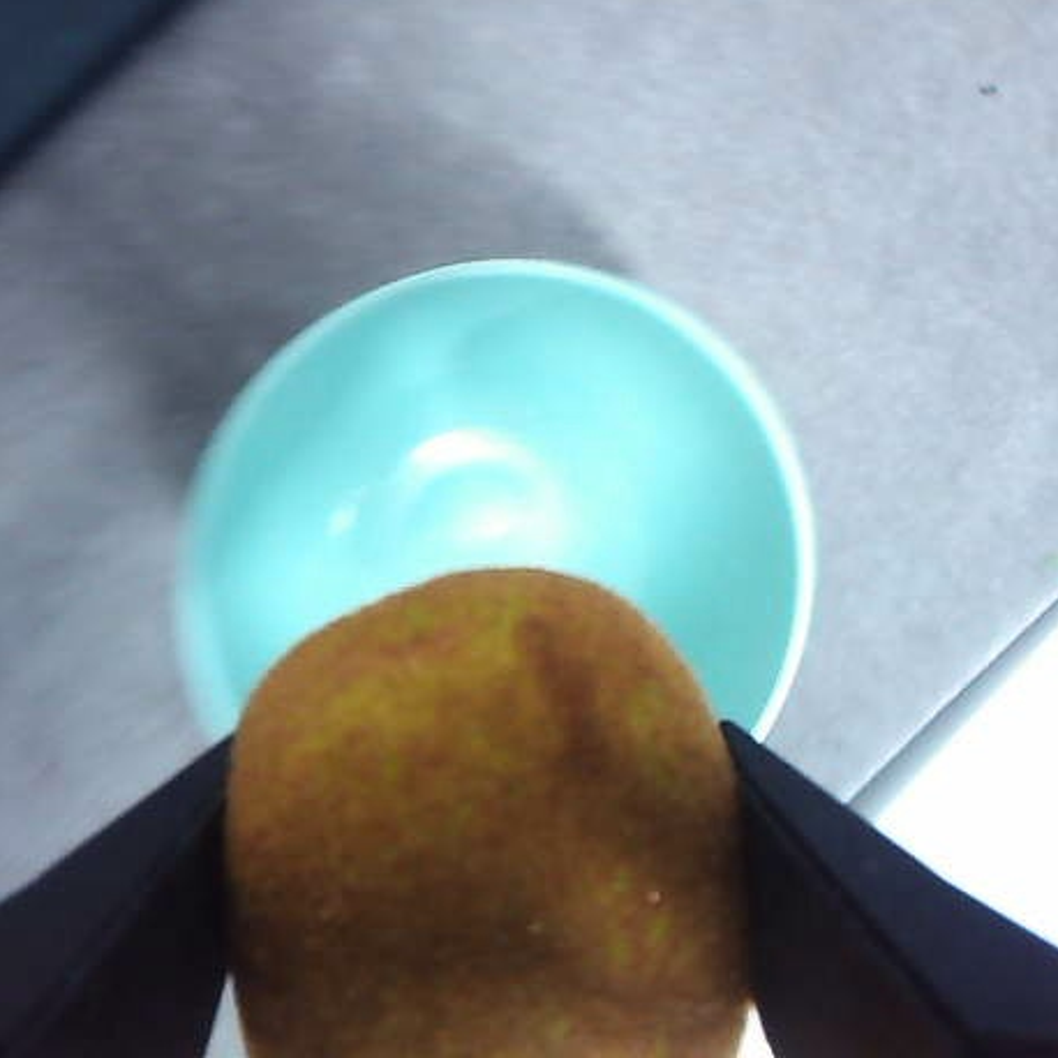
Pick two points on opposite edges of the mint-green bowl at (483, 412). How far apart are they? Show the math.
Actual span: about 12.1 cm
Edges: (190, 499), (806, 497)
Span in pixels = sqrt((806 - 190)^2 + (499 - 497)^2) = 616 px
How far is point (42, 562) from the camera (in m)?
0.25
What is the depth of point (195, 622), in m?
0.20
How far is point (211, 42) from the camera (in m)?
0.25
